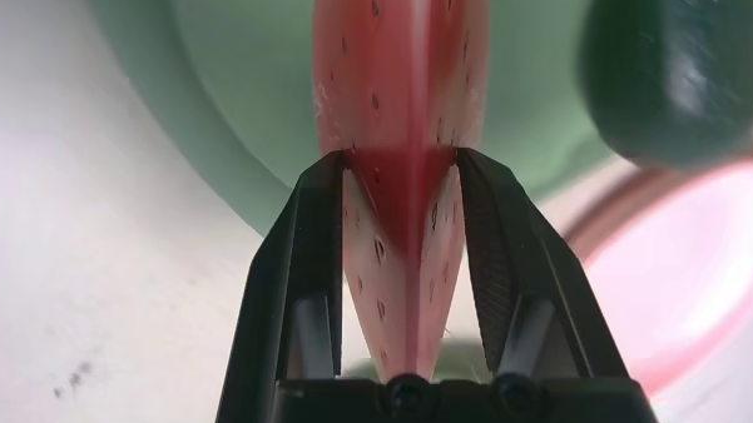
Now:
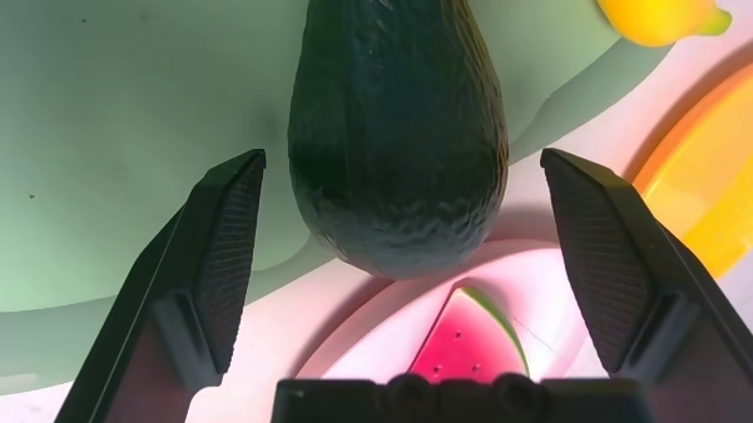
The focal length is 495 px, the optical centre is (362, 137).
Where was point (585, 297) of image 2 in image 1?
on the gripper
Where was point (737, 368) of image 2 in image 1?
on the gripper
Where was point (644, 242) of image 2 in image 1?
on the gripper
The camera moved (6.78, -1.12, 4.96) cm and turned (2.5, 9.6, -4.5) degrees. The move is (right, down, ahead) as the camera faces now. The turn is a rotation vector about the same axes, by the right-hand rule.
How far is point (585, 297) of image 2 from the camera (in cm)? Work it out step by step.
Same point in image 1: it moves with the camera, so can't triangulate
Depth ≈ 10.2 cm
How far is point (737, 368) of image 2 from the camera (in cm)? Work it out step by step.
Same point in image 1: it moves with the camera, so can't triangulate
Depth ≈ 6.6 cm
